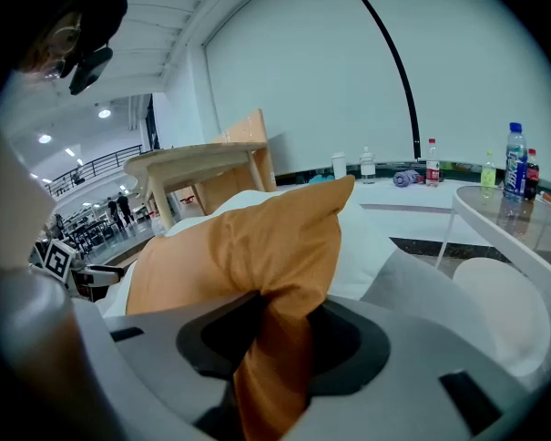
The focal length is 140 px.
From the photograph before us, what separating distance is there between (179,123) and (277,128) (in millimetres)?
1674

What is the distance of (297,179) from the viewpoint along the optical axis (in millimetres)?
1145

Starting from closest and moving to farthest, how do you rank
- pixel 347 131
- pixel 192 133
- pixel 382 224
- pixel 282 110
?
1. pixel 382 224
2. pixel 347 131
3. pixel 282 110
4. pixel 192 133

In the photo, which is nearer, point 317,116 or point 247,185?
point 317,116

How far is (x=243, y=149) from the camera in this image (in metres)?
0.796

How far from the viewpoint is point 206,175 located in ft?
3.490

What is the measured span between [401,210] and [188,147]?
1.037 meters

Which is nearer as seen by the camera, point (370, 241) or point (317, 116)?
point (370, 241)

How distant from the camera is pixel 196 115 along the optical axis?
1.240 meters

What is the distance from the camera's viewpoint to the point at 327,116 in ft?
2.469

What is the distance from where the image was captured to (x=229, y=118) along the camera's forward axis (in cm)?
127.3

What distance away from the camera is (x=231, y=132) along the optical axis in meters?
1.015

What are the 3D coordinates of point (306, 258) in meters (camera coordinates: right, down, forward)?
(0.022, 0.026, 0.092)

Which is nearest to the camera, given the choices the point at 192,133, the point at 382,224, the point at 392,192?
the point at 392,192

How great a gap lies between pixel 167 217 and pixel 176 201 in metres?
2.053

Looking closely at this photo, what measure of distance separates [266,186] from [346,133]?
655 mm

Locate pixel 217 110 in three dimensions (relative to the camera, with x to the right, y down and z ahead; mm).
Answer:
(-705, -1309, 1321)

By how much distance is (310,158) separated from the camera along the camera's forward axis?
0.963 metres

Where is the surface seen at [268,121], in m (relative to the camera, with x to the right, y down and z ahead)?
(-0.069, -0.850, 1.033)

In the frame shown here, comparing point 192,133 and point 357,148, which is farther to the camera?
point 192,133

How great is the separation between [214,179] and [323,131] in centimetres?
116.2

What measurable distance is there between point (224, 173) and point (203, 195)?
66.0 cm

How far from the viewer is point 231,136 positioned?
102.9 cm
